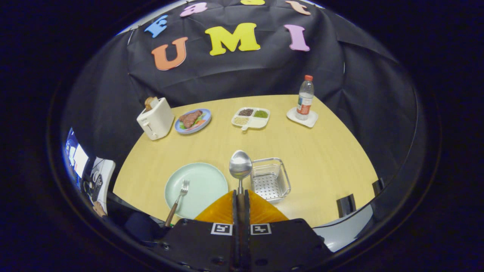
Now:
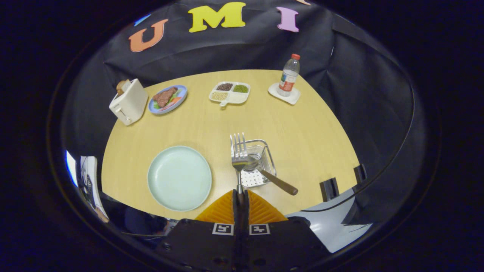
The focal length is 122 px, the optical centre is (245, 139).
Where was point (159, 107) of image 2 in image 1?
[184, 127]
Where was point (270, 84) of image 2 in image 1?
[288, 108]
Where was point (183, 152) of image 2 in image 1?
[204, 168]
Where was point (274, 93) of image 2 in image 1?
[292, 117]
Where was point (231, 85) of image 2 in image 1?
[252, 111]
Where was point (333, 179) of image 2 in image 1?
[351, 195]
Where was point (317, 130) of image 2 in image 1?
[334, 149]
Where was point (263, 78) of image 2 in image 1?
[282, 103]
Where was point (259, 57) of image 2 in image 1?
[277, 83]
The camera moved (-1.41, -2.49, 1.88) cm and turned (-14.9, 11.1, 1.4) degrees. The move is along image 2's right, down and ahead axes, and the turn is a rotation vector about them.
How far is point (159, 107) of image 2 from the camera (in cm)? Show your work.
In image 1: (184, 127)
Lens distortion: too large to triangulate
Depth ≈ 43.0 cm
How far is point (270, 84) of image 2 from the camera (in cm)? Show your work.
In image 1: (288, 108)
Lens distortion: too large to triangulate
Depth ≈ 53.9 cm
